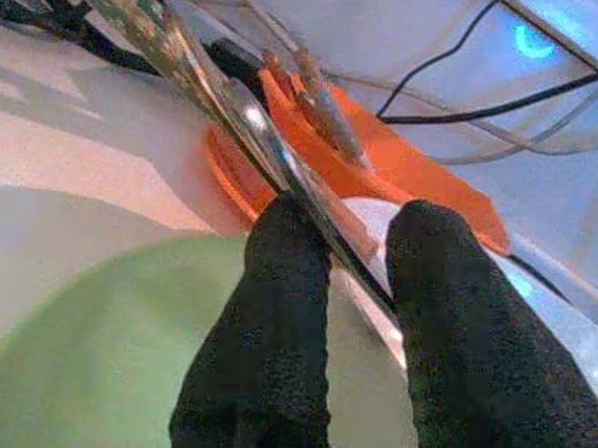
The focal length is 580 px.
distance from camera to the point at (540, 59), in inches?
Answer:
19.2 in.
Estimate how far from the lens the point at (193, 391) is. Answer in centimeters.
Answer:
6.5 cm.
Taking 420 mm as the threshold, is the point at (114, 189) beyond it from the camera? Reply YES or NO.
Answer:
NO.
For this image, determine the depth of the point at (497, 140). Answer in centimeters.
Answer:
51.2 cm.
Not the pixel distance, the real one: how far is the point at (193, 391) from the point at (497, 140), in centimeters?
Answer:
49.5 cm.
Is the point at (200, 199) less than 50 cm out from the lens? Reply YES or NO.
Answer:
YES.
